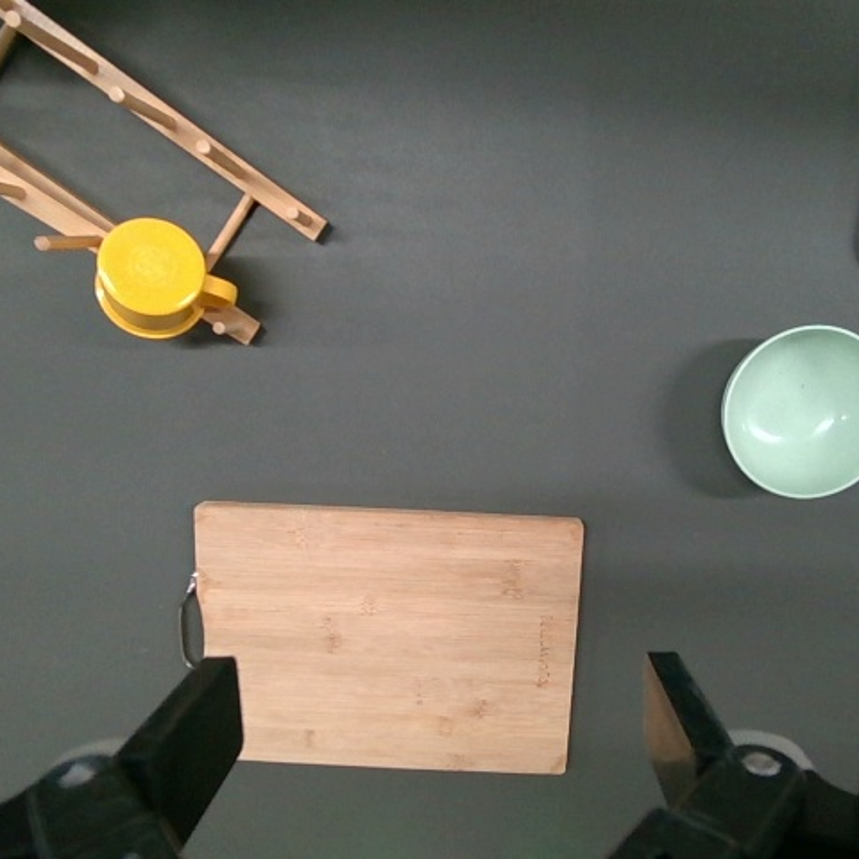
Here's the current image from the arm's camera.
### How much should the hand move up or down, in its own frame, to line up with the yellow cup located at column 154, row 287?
Move 136mm up.

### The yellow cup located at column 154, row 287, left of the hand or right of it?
Left, no doubt.

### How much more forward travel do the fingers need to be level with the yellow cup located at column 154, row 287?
314mm forward.

